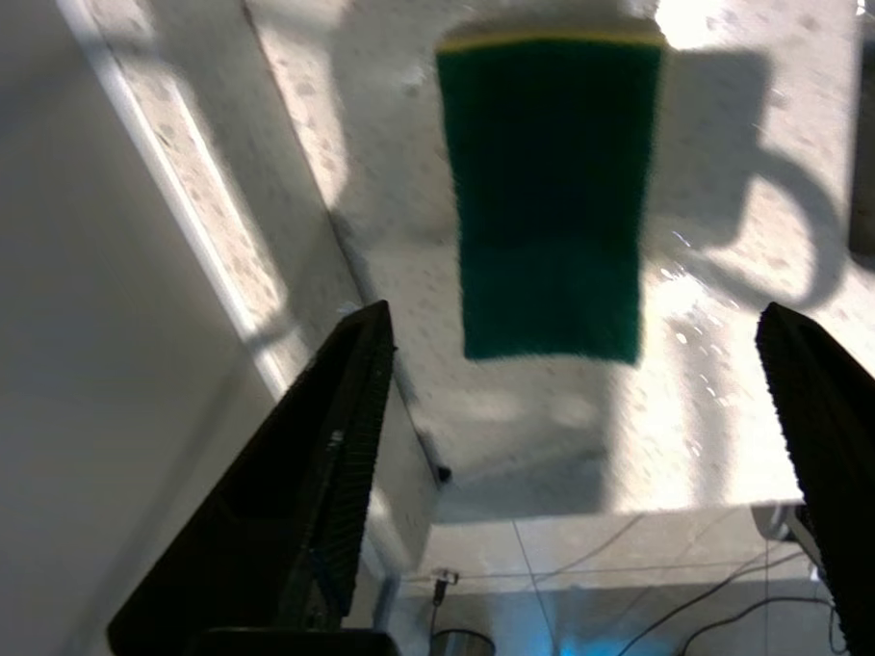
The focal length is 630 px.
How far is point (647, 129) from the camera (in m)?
0.17
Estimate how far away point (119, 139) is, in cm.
14.4
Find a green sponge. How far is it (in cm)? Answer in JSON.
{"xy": [550, 194], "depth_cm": 18.6}
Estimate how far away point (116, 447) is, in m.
0.13
